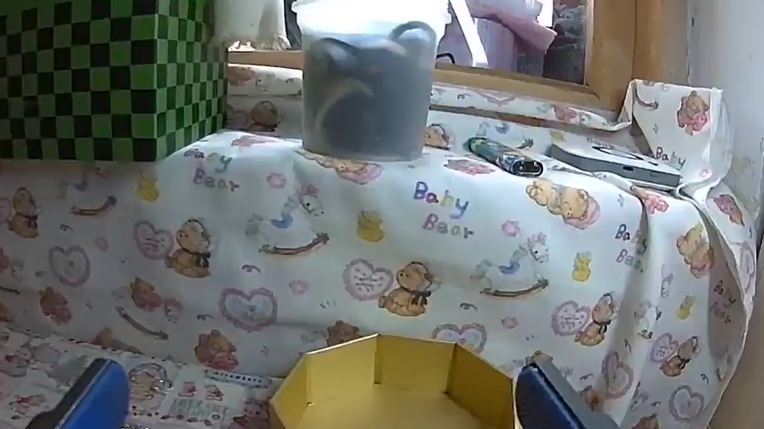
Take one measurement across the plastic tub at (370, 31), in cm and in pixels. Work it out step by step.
Physical size: about 7.6 cm
Edges: (303, 68), (433, 68)
Size in pixels = 433 - 303 = 130 px
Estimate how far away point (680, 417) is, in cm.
26.2
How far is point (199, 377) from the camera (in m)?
0.277
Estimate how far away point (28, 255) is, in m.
0.281
